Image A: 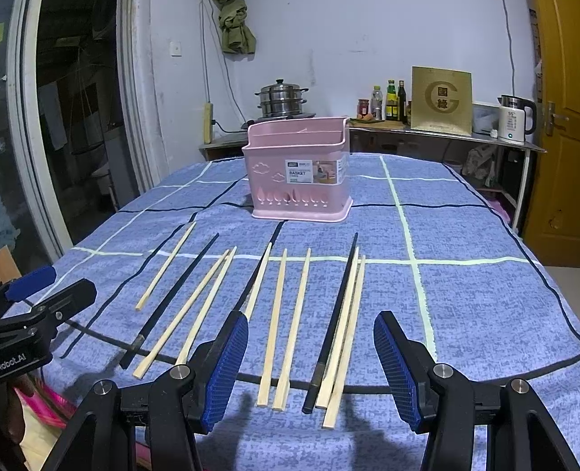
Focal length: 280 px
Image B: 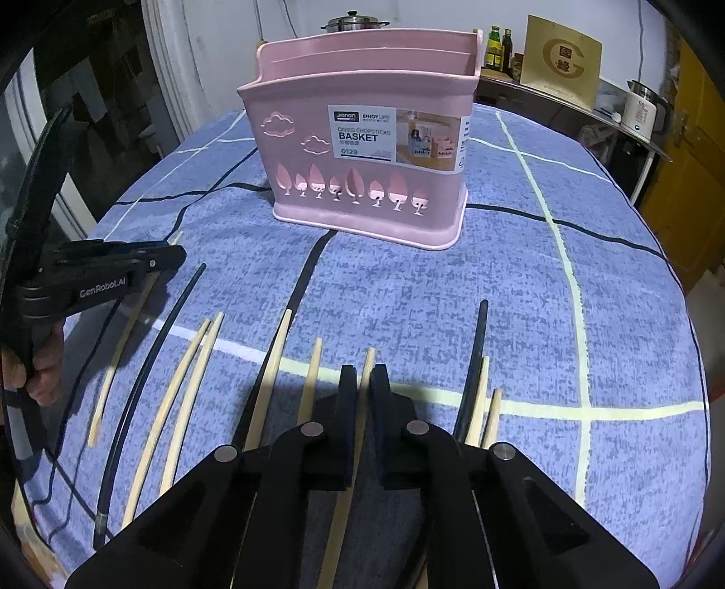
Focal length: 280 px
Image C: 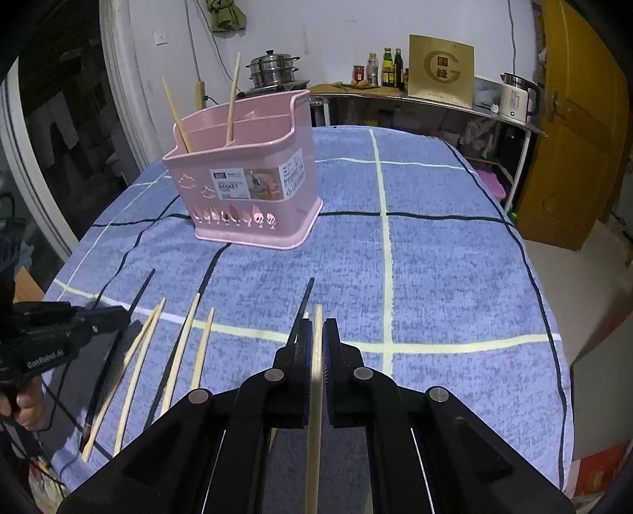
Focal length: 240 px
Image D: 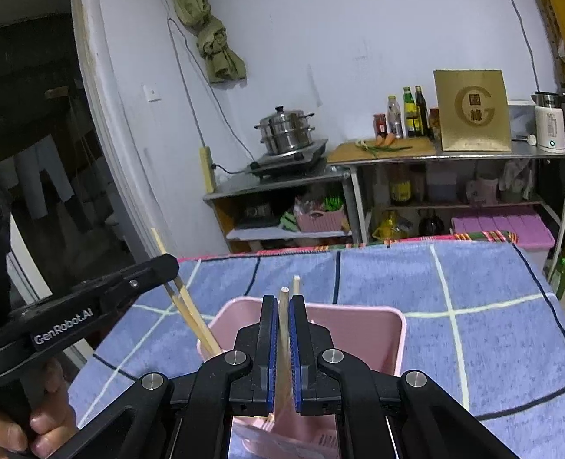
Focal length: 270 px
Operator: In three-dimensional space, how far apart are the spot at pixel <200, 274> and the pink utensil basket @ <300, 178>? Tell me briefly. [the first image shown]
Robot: roughly 18.2 centimeters
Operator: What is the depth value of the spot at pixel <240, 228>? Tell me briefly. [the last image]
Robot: Somewhere near 145.4 centimeters.
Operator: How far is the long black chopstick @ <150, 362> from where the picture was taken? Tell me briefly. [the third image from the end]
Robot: 13.9 centimeters from the camera.
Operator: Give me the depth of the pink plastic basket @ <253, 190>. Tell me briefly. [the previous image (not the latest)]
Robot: That's 20.3 centimeters.
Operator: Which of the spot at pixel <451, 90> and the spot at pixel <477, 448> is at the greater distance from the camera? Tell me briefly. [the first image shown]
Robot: Farther: the spot at pixel <451, 90>
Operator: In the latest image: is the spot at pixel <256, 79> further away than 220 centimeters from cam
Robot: No
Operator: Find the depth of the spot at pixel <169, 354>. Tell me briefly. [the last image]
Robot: 35.9 centimeters or so.
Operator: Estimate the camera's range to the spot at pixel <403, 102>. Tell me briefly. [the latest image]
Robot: 116.6 centimeters.
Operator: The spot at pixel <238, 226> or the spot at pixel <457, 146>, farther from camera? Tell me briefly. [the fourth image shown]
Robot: It would be the spot at pixel <238, 226>.
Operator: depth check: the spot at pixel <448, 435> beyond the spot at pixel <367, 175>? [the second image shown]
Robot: No
